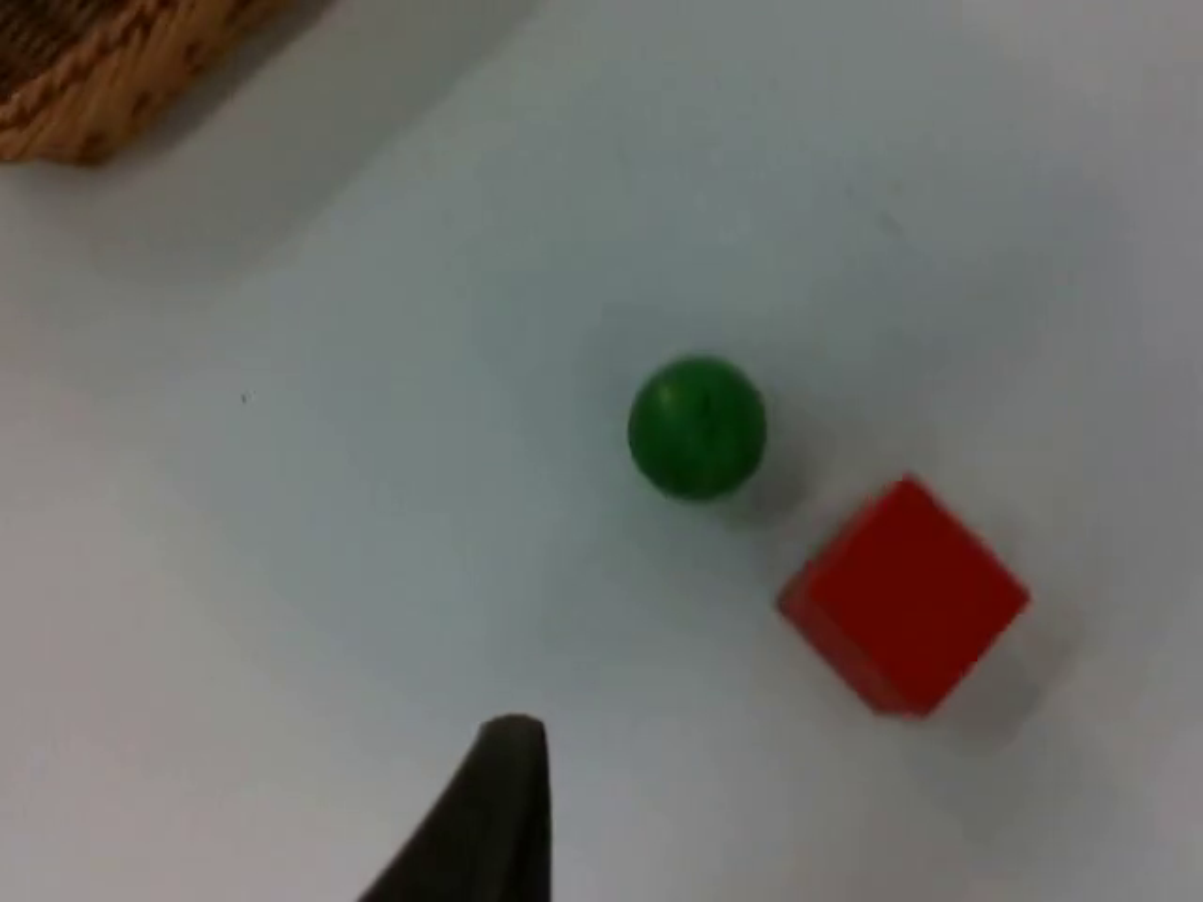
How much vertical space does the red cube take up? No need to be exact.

As it sits, the red cube is 6 cm tall.

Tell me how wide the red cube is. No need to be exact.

The width of the red cube is 6 cm.

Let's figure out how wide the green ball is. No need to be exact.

Width-wise, the green ball comes in at 4 cm.

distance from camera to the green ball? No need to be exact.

Relative to the camera, the green ball sits at a depth of 34 cm.

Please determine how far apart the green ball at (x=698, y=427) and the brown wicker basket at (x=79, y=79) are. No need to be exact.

Measured point to point, the green ball at (x=698, y=427) and the brown wicker basket at (x=79, y=79) are 20 cm apart.

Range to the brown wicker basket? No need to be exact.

The brown wicker basket has a depth from the camera of 33 cm.

